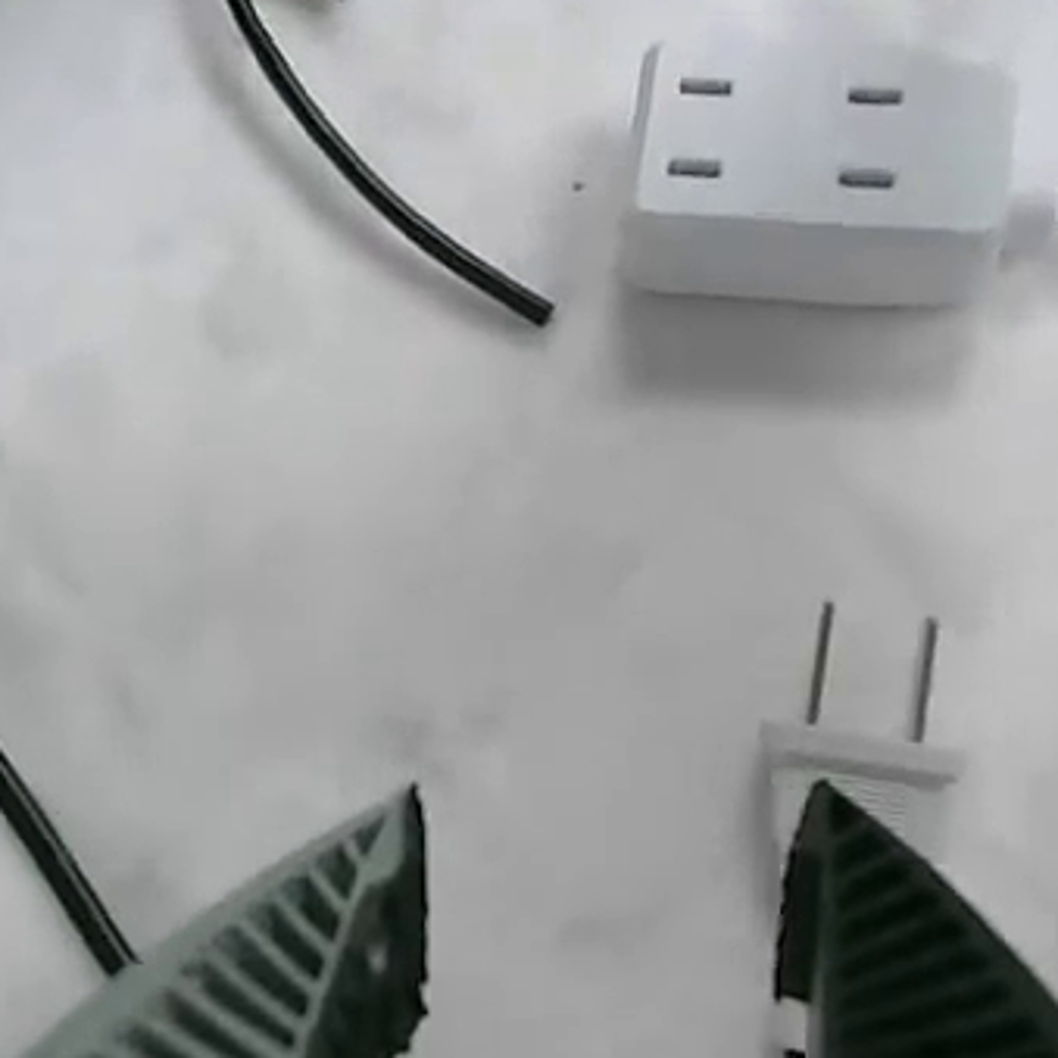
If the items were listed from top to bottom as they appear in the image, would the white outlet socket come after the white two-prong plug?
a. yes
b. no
b.
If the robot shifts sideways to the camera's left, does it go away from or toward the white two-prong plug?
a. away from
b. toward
a.
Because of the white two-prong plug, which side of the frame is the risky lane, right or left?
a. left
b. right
b.
